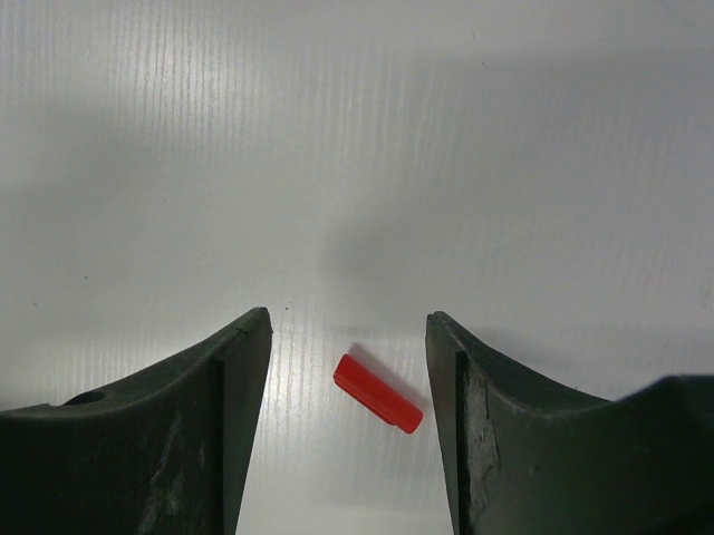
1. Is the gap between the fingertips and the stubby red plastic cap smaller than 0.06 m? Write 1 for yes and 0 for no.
1
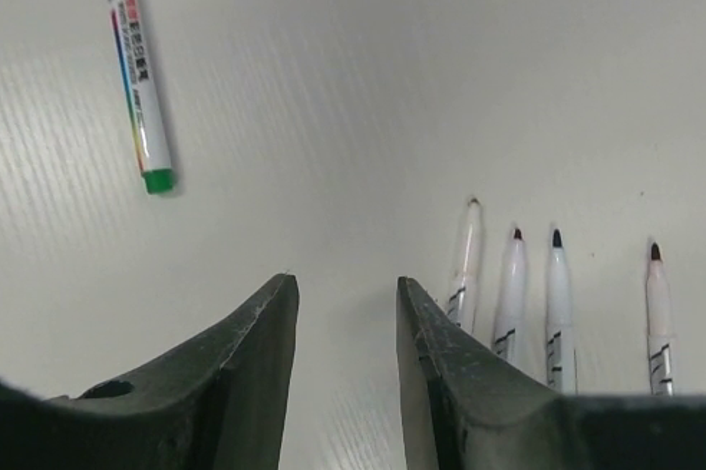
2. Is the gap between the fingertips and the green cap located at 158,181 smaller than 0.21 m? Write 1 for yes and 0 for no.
1
